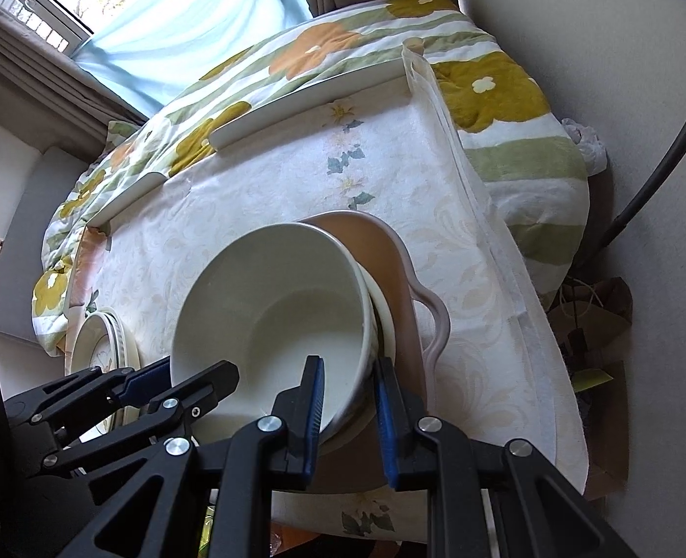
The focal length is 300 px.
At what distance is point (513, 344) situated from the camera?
0.16m

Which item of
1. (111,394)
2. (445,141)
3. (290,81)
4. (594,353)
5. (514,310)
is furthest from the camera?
(290,81)

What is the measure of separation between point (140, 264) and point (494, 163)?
1.737 ft

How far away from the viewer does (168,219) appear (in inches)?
13.49

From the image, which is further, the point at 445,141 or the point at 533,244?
the point at 533,244

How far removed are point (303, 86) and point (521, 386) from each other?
75.4 cm

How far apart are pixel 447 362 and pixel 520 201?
12.86 inches

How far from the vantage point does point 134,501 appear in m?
0.04

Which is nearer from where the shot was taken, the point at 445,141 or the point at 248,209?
the point at 445,141

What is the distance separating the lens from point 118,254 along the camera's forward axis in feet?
1.25

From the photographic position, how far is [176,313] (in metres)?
0.28

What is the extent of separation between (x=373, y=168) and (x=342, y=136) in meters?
0.06

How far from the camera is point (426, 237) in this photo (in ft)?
0.67

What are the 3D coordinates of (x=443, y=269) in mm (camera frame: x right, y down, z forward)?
(67, -7, 192)

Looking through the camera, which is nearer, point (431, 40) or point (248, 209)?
point (248, 209)

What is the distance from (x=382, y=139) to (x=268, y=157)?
12.6 centimetres

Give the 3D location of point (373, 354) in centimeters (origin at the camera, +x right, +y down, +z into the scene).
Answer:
(1.1, 2.7, 10.7)

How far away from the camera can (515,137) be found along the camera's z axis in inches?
15.05

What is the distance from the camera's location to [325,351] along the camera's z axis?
147 mm

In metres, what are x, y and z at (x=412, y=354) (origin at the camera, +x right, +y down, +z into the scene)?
(0.030, 0.032, 0.123)

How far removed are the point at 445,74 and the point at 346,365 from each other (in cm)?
61.9

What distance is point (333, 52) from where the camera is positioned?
0.65 meters

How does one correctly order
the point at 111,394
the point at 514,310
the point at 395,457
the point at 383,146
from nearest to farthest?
1. the point at 395,457
2. the point at 111,394
3. the point at 514,310
4. the point at 383,146
